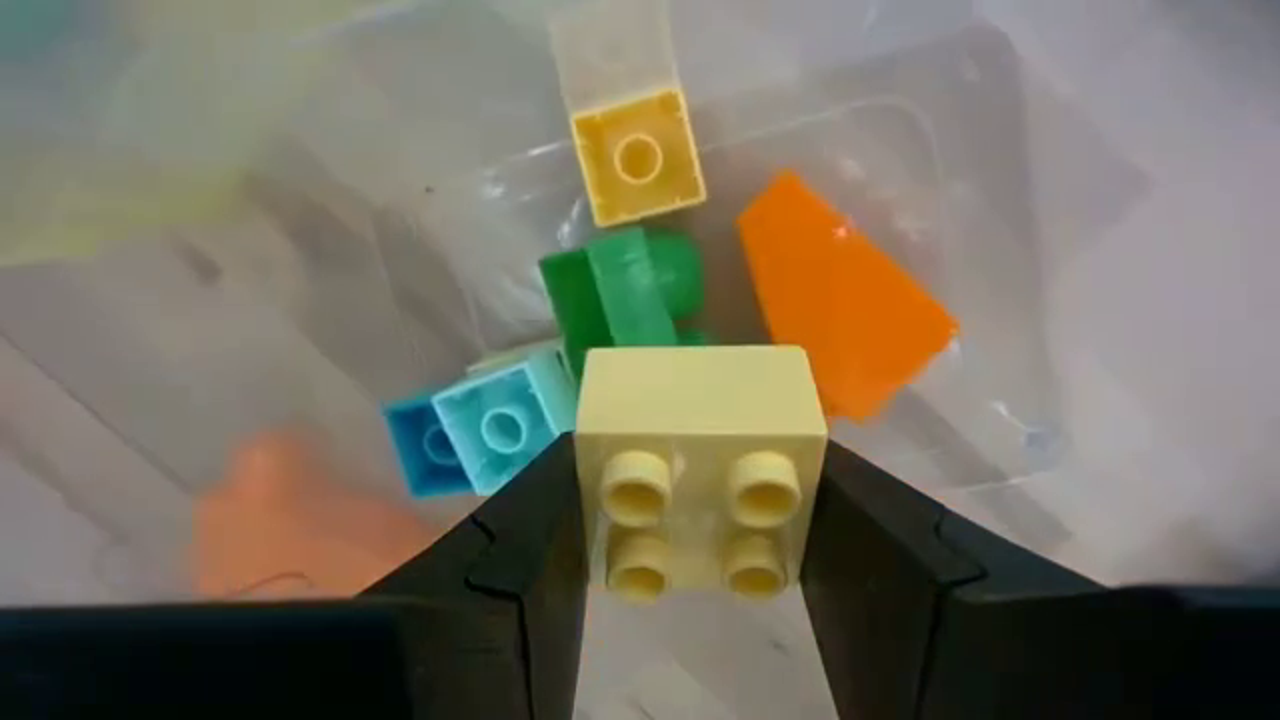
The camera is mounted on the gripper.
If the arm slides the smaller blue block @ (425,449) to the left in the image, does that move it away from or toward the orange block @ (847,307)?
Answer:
Away from.
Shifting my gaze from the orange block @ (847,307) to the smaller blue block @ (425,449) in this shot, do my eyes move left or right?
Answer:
Left.
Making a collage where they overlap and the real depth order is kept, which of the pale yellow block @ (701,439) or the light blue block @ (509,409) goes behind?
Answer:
The light blue block.
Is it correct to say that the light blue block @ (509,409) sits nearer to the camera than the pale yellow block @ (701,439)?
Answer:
No.
